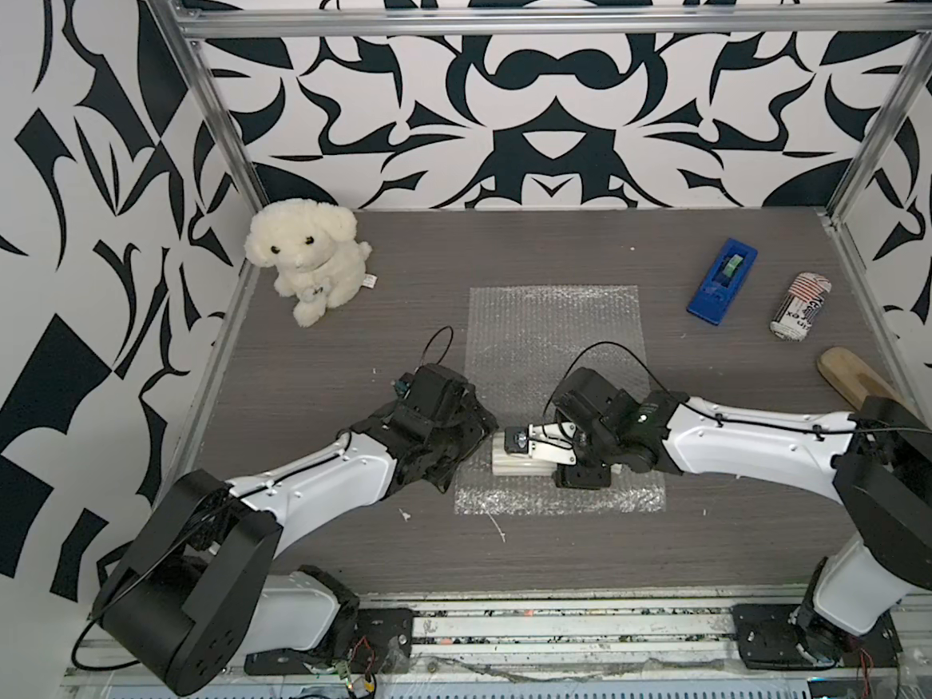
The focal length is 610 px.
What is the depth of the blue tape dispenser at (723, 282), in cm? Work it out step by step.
Endpoints: (701, 319), (745, 245)
Physical span ≈ 15.8 cm
Span in pixels = √((745 − 701)² + (319 − 245)²) = 86 px
Distance = focal length × physical span ÷ span in pixels = 610 × 15.8 ÷ 86 = 112.1 cm
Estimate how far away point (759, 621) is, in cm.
76.4
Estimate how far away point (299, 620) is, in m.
0.59
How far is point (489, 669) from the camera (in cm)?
74.4
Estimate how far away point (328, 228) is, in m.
0.95
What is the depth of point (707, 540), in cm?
84.9
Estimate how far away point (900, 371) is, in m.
1.05
